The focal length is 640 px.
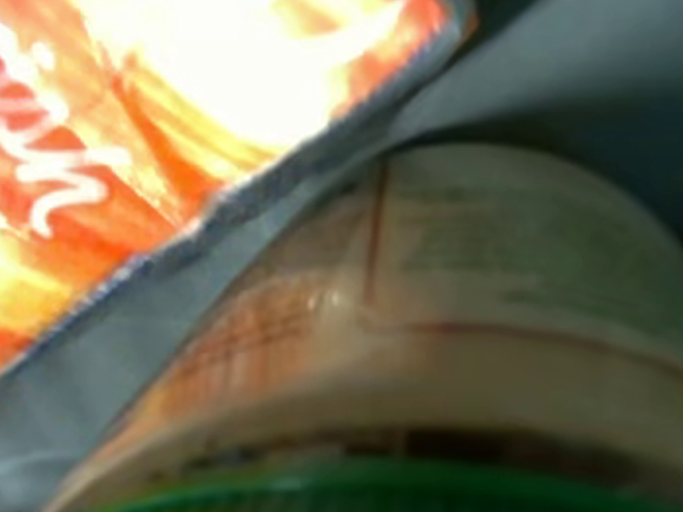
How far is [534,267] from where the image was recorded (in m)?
0.061

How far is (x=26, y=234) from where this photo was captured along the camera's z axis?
0.071 metres

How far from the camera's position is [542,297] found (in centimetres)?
5.7

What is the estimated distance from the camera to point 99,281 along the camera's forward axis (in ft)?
0.237

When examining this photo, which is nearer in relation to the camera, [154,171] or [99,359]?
[154,171]

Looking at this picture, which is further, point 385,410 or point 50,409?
point 50,409

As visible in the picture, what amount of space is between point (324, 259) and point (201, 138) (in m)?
0.018

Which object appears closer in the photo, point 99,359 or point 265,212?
point 265,212

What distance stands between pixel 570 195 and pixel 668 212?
1.7 centimetres

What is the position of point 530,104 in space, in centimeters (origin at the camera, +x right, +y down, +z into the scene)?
(2.4, -1.9, 8.0)

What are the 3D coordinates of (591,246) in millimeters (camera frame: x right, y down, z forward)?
(27, -1, 66)

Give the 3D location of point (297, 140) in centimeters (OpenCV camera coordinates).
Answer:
(-0.4, -1.1, 6.1)

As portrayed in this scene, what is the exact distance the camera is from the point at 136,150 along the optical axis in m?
0.065

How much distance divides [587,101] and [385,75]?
35 mm

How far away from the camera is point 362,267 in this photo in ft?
0.214

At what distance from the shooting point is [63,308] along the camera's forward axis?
74 millimetres

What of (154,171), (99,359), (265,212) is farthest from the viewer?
(99,359)

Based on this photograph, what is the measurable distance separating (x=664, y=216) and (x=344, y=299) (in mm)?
48

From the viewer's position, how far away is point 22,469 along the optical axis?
0.436ft

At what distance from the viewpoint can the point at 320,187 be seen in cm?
9.2

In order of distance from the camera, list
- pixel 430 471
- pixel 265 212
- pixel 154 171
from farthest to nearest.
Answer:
pixel 265 212
pixel 154 171
pixel 430 471
